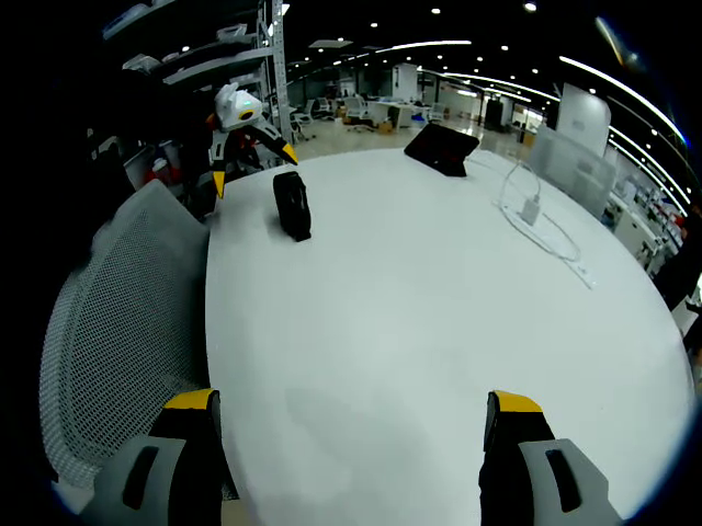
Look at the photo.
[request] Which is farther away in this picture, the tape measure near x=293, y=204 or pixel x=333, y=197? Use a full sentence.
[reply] For the tape measure near x=293, y=204 versus pixel x=333, y=197, the deeper object is pixel x=333, y=197.
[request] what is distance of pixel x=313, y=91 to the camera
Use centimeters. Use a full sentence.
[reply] Pixel x=313, y=91 sits 395.1 cm from the camera.
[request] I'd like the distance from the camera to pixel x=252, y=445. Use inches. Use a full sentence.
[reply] In this image, the depth of pixel x=252, y=445 is roughly 5.9 in.
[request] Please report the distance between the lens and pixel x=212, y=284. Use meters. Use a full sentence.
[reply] Relative to the camera, pixel x=212, y=284 sits at a depth of 0.283 m.
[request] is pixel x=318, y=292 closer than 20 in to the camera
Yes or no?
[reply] yes
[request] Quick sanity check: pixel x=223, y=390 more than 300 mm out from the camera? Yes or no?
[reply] no
